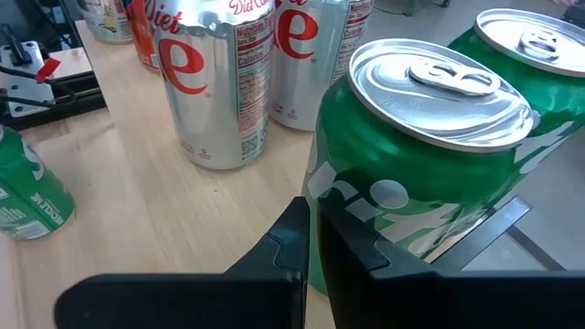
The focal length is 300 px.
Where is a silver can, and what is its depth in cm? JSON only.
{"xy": [214, 37], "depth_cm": 13.7}
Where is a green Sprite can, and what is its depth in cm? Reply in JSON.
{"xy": [425, 122], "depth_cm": 8.1}
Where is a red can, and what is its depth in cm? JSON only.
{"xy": [143, 49], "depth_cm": 26.1}
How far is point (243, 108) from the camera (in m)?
0.176
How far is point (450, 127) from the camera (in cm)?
8.1
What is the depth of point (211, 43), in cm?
13.8
